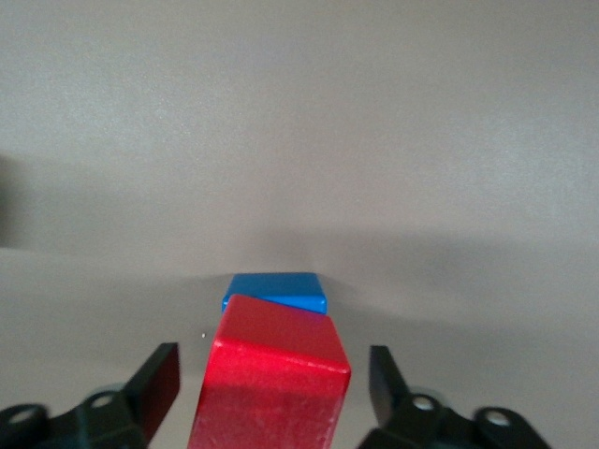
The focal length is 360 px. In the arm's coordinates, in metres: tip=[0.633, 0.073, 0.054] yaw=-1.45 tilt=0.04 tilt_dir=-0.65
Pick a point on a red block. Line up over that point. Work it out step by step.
Red block: pixel (279, 371)
Spot straight below the gripper: (278, 357)
Error right in the picture ≈ 0.002 m
Error up in the picture ≈ 0.013 m (as if seen from straight overhead; perspective puts the point's pixel below the landing spot)
Picture right, in the arm's axes = (cos(yaw), sin(yaw)) = (cos(-1.45), sin(-1.45)) = (0.121, -0.993)
Picture up, in the arm's axes = (-sin(yaw), cos(yaw)) = (0.993, 0.121)
Move = error right · picture right + error up · picture up = 0.002 · (0.121, -0.993) + 0.013 · (0.993, 0.121) = (0.013, 0.000) m
New position = tip + move = (0.633, 0.073) + (0.013, 0.000) = (0.646, 0.073) m
Distance to move = √(0.013² + 0.000²) = 0.013 m
Lined up before the move (within 0.02 m)? 0.013 < 0.02, so yes
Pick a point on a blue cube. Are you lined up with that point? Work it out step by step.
Blue cube: pixel (298, 290)
Spot straight below the gripper: (278, 357)
Error right in the picture ≈ 0.010 m
Error up in the picture ≈ 0.026 m
Picture right, in the arm's axes = (cos(yaw), sin(yaw)) = (cos(-1.45), sin(-1.45)) = (0.121, -0.993)
Picture up, in the arm's axes = (-sin(yaw), cos(yaw)) = (0.993, 0.121)
Move = error right · picture right + error up · picture up = 0.010 · (0.121, -0.993) + 0.026 · (0.993, 0.121) = (0.027, -0.007) m
New position = tip + move = (0.633, 0.073) + (0.027, -0.007) = (0.660, 0.066) m
Distance to move = √(0.027² + (-0.007)²) = 0.028 m
Lined up (within 0.02 m)? 0.028 ≥ 0.02, so no
